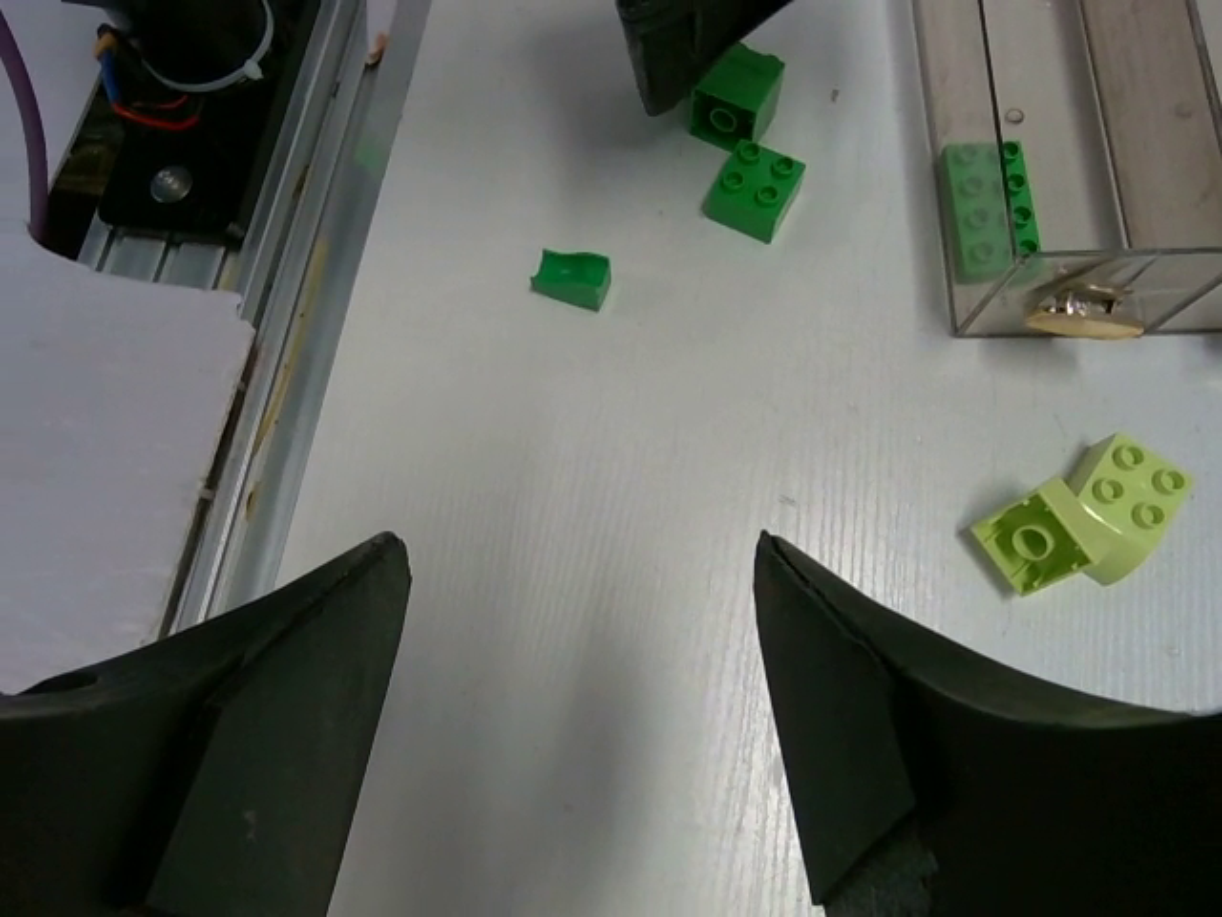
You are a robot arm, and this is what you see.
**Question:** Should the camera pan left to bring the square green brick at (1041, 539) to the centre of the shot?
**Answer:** No.

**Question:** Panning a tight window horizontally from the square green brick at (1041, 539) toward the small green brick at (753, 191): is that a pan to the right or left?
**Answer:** Left.

